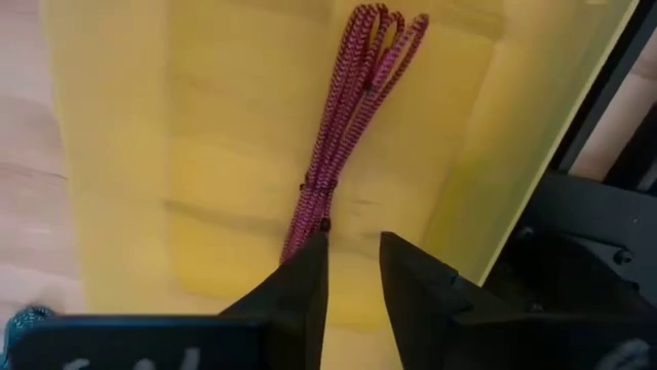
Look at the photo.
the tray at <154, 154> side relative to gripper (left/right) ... left
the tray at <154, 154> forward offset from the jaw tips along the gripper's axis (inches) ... 4
